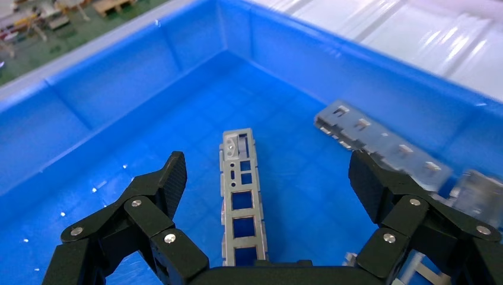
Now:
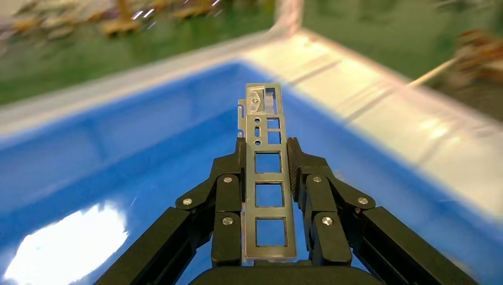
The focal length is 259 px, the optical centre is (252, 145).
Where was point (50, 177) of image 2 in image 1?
[33, 147]
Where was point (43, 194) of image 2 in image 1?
[32, 166]
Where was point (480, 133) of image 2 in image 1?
out of view
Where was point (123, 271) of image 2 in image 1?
on the gripper
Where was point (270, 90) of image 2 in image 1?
moved
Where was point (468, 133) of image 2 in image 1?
out of view
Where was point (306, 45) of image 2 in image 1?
out of view
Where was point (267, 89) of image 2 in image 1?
moved
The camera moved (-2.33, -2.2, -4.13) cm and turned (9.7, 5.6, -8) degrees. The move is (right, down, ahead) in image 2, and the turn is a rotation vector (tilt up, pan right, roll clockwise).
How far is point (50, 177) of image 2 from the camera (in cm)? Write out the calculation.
Match in image 1: (33, 147)
Lens distortion: small
With the camera's turn undone = (33, 147) rotated by (-9.7, -5.6, 8) degrees = (-17, 158)
Disparity in x = -17 − 50 = -67 px
Pixels from centre = -17 − 252 = -269 px
Depth = (focal length × move right − pixels from centre × move ahead) ÷ disparity = (259 × (-2.33) − (-269) × (-4.13)) ÷ (-67) = (-603.47 − 1110.97) ÷ (-67) = -1714.44 ÷ (-67) = 25.6 cm
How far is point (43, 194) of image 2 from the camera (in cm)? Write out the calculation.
Match in image 1: (32, 166)
Lens distortion: small
With the camera's turn undone = (32, 166) rotated by (-9.7, -5.6, 8) degrees = (-25, 178)
Disparity in x = -25 − 43 = -68 px
Pixels from centre = -25 − 252 = -277 px
Depth = (focal length × move right − pixels from centre × move ahead) ÷ disparity = (259 × (-2.33) − (-277) × (-4.13)) ÷ (-68) = (-603.47 − 1144.01) ÷ (-68) = -1747.48 ÷ (-68) = 25.7 cm
